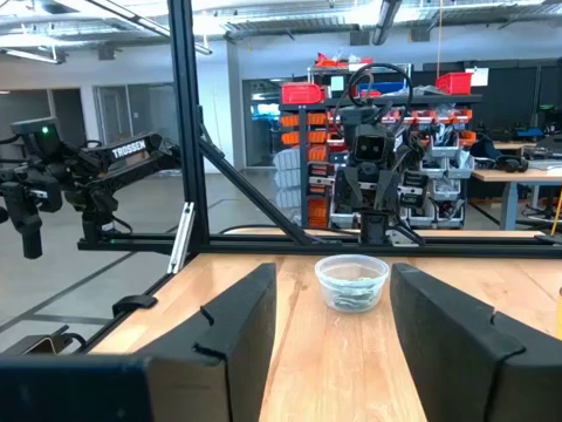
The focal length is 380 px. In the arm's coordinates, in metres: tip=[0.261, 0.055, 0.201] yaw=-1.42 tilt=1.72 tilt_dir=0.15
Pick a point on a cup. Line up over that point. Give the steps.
Cup: at (353, 281)
Where the gripper would land: below the picture
Gap right in the picture ≈ 0.056 m
Gap up in the picture ≈ 0.366 m
Picture right, in the arm's axes = (cos(yaw), sin(yaw)) = (cos(-1.42), sin(-1.42)) = (0.150, -0.989)
Picture up, in the arm's axes = (-sin(yaw), cos(yaw)) = (0.989, 0.150)
Move = gap right * picture right + gap up * picture up = 0.056 * (0.150, -0.989) + 0.366 * (0.989, 0.150) = (0.370, 0.000) m
New position = tip + move = (0.261, 0.055) + (0.370, 0.000) = (0.631, 0.055) m
Distance to move = sqrt(0.370^2 + 0.000^2) = 0.370 m
Lined up to begin with (within 0.02 m)? 0.370 >= 0.02, so no
